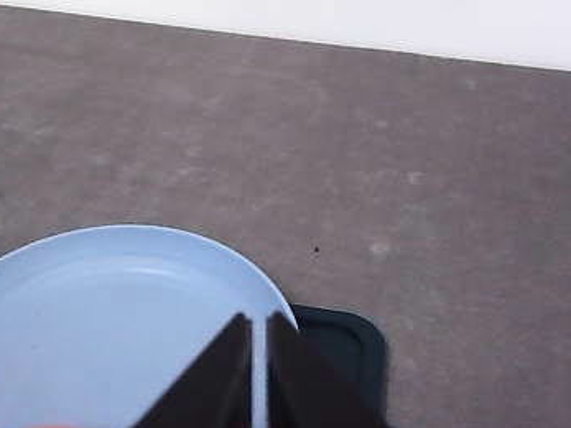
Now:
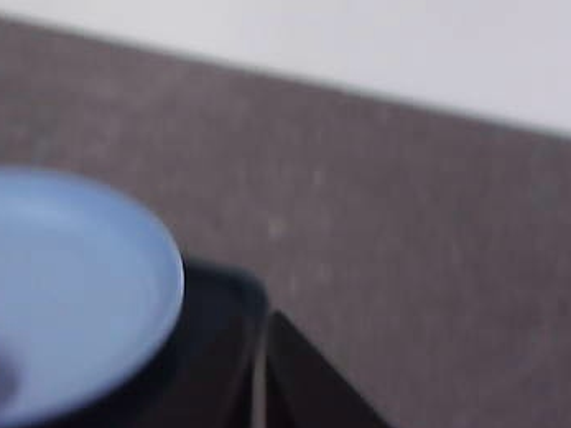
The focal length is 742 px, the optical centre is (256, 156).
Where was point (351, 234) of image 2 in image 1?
[459, 245]
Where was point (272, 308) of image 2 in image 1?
[392, 357]
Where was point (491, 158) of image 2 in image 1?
out of view
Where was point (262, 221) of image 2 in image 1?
[363, 241]
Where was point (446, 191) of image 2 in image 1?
[552, 177]
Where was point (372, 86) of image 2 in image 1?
[453, 50]
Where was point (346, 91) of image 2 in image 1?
[425, 59]
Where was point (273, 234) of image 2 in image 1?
[378, 256]
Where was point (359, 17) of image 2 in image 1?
out of view
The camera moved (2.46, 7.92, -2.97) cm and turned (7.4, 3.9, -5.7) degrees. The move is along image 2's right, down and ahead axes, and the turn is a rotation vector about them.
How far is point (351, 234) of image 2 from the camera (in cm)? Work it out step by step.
Same point in image 1: (459, 245)
Lens distortion: small
With the camera's turn undone = (459, 245) rotated by (-7.4, -3.9, 5.7) degrees = (395, 360)
Disparity in y = 360 − 234 = 126 px
Pixels from centre = 360 − 156 = 204 px
Depth = (focal length × move down − pixels from centre × move ahead) ÷ disparity = (742 × 7.92 − 204 × (-2.97)) ÷ 126 = (5876.64 − (-605.88)) ÷ 126 = 6482.52 ÷ 126 = 51.4 cm
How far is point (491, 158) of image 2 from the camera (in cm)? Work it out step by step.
Same point in image 1: out of view, so can't triangulate
Depth ≈ 65.4 cm
